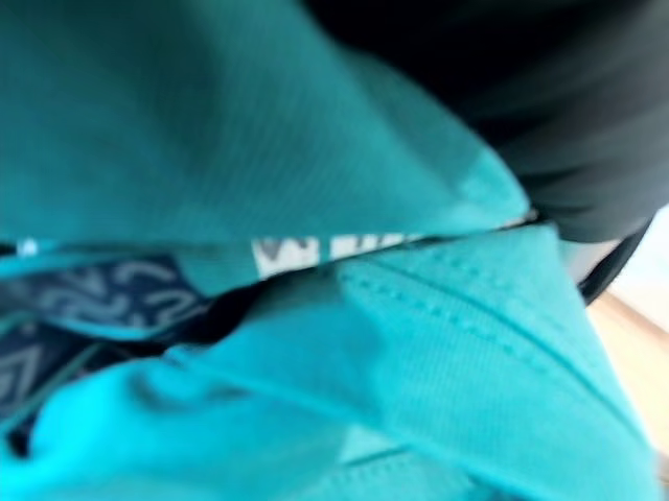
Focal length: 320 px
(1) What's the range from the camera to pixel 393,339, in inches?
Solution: about 2.4 in
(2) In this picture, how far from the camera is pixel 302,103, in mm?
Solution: about 48 mm
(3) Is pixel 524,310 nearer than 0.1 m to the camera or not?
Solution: yes
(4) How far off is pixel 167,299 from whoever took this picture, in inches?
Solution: about 2.2 in
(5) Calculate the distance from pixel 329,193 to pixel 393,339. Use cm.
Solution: about 3.0 cm
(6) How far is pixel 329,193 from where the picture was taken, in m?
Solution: about 0.054 m
